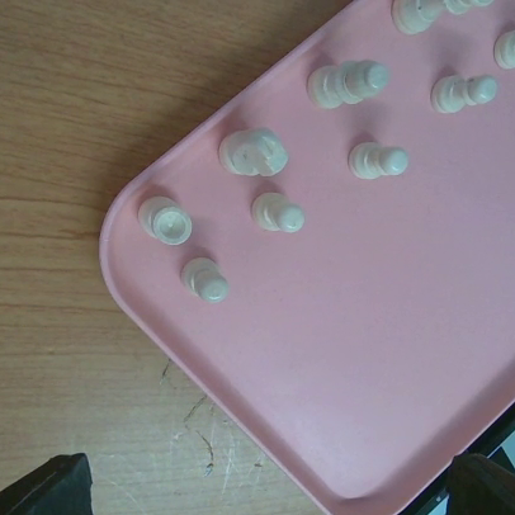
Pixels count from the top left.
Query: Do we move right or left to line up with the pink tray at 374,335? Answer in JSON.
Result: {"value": "right"}
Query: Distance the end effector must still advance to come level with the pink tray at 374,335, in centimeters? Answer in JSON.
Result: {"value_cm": 14.7}
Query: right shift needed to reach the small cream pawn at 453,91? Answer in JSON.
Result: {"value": true}
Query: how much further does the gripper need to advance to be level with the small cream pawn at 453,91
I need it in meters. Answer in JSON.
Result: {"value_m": 0.163}
